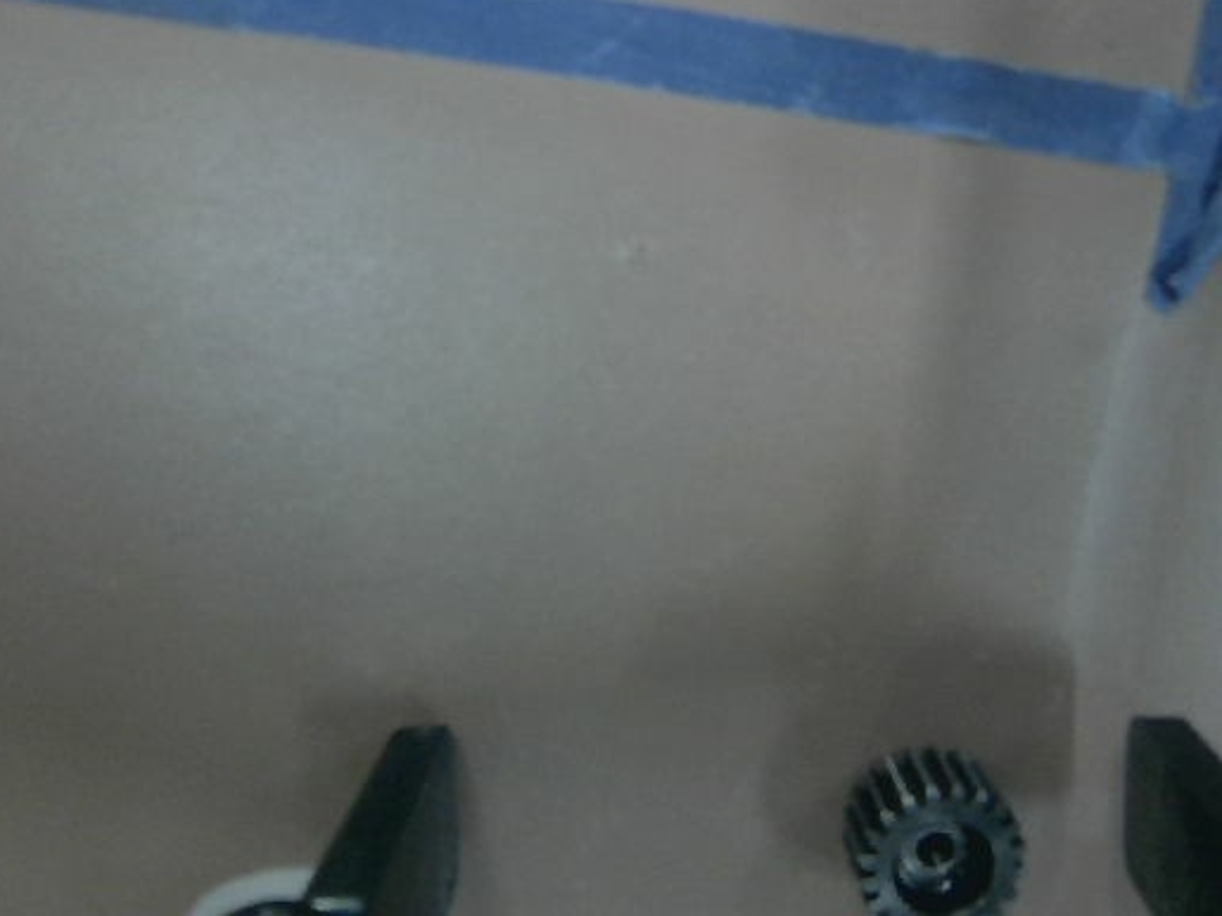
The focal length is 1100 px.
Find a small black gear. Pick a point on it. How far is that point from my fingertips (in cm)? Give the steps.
Where the fingertips would meet: pixel (782, 745), depth ≈ 16.0 cm
Small black gear: pixel (931, 831), depth ≈ 14.2 cm
Ahead = object depth - fingertip depth = 14.2 - 16.0 = -1.8 cm
Right of the fingertips ≈ 1.8 cm
Down from the fingertips ≈ 0.5 cm
Total distance = sqrt(ahead^2 + right^2 + down^2) = sqrt((-1.8)^2 + 1.8^2 + 0.5^2) = 2.6 cm
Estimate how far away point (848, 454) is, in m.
0.142
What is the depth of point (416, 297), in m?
0.135
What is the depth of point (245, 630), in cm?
13.9
